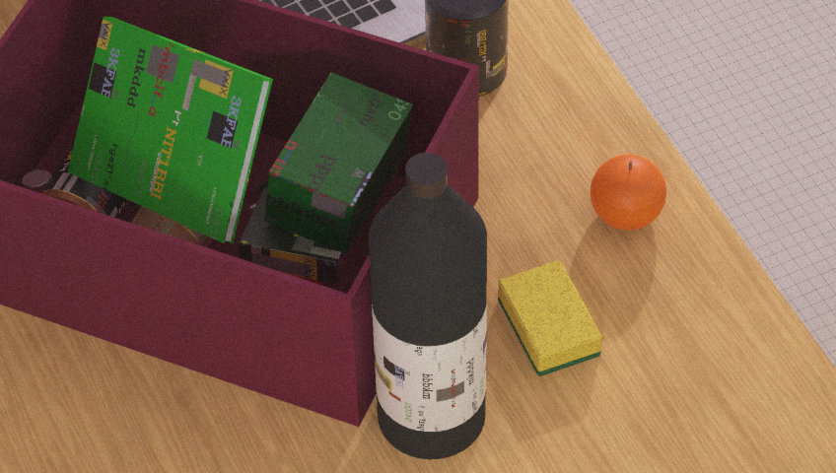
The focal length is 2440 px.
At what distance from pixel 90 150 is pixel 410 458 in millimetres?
375

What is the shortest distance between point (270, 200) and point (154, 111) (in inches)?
4.78

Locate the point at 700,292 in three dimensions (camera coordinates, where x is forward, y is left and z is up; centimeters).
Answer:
(205.8, -23.9, -4.7)

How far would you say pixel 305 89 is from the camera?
210.0 centimetres

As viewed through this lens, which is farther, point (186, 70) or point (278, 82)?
point (278, 82)

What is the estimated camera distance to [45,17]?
2079 mm

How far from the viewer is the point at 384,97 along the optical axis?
6.583ft

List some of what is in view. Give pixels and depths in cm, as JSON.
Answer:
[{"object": "sponge", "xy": [549, 317], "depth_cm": 200.9}, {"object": "bottle", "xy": [429, 314], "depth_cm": 180.6}]

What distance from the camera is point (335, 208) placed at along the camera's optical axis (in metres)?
1.943

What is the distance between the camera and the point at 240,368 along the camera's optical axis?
6.509 feet

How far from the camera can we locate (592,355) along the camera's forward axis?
6.604 ft

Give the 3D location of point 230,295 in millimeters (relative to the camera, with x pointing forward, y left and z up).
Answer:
(1907, 147, -46)

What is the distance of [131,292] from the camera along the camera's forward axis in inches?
77.28

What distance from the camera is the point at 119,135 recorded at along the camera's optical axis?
2.013 metres

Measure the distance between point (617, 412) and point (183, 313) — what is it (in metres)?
0.361

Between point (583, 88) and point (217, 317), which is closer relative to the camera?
point (217, 317)

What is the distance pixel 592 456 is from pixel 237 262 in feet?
1.090

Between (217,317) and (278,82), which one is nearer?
(217,317)
